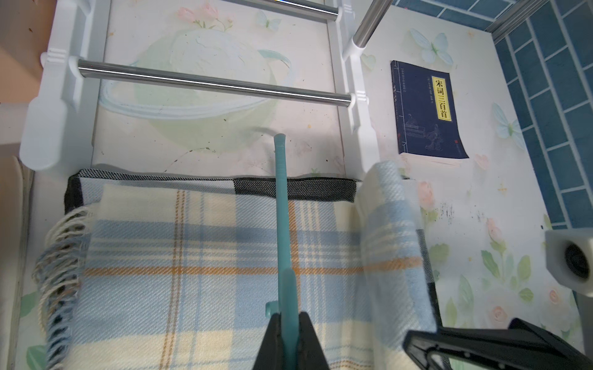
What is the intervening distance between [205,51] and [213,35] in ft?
0.102

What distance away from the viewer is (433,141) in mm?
381

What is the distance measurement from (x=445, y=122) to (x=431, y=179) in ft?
0.388

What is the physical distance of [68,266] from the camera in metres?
0.199

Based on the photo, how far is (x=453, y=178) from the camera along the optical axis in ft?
1.276

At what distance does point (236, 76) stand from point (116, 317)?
31.2 centimetres

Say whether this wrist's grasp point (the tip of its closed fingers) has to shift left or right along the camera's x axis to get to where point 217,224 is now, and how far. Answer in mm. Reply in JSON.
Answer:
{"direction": "left", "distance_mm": 82}

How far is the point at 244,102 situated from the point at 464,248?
43.2 cm

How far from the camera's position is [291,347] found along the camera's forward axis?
0.243 ft

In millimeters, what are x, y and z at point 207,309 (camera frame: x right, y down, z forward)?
(-85, 108, 216)

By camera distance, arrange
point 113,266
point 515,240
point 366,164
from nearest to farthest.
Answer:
point 113,266 < point 366,164 < point 515,240

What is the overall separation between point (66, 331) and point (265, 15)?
1.524 ft

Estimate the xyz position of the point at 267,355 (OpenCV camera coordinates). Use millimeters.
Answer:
(-7, 47, 66)

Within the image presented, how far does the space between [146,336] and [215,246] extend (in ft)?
0.321

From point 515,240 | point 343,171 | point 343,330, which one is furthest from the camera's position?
point 515,240

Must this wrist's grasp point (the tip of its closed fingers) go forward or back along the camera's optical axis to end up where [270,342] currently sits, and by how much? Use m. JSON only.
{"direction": "back", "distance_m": 0.023}

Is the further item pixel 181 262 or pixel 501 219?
pixel 501 219

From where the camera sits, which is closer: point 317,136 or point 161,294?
point 161,294

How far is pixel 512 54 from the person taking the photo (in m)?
0.524

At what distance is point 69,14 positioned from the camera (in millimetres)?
235

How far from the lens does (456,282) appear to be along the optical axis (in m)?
0.340

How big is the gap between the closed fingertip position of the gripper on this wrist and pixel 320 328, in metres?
0.173

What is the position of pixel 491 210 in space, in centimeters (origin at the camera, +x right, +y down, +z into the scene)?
(38.9, 2.2, 39.9)

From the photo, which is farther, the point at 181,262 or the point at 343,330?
the point at 343,330

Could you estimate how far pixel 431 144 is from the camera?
378mm

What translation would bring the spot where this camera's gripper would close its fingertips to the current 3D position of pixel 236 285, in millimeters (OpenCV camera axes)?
(-58, 39, 132)

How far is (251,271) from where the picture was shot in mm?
234
